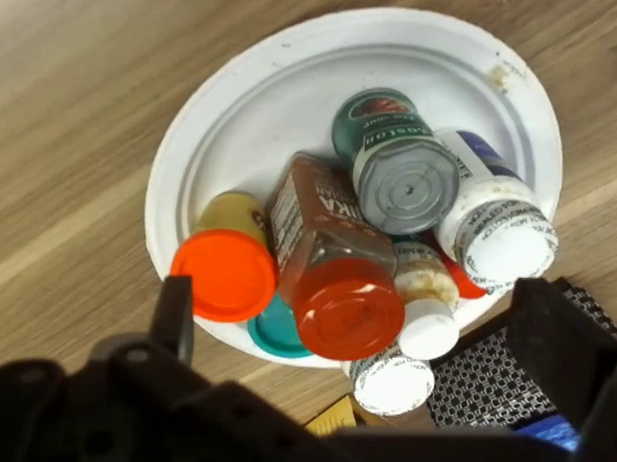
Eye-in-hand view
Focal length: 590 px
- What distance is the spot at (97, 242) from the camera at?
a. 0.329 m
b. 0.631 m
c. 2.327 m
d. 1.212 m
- a. 0.329 m
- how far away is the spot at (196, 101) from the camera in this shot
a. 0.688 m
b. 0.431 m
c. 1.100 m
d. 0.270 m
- d. 0.270 m
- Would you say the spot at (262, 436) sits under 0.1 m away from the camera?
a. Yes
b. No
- a. Yes
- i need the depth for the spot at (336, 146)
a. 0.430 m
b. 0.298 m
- b. 0.298 m
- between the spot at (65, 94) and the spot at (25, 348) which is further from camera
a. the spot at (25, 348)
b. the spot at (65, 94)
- a. the spot at (25, 348)
